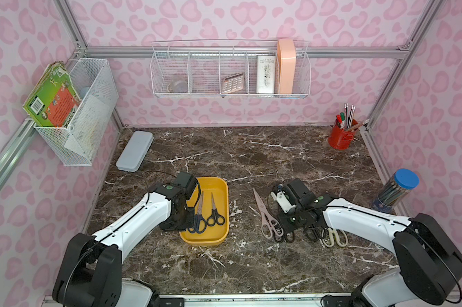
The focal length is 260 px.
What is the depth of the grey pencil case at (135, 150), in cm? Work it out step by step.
Opposite edges: (124, 171), (146, 130)
Actual span ~ 21.2 cm
Span in the image = sqrt((146 - 124)**2 + (171 - 130)**2) = 47 px
Distance = focal length * actual span / span in the image = 260 * 21.2 / 47 = 117.3 cm
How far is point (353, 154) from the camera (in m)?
1.121
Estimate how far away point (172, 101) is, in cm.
117.8
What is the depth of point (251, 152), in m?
1.139
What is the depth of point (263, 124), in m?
1.256
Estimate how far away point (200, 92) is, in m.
1.124
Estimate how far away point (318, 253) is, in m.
0.860
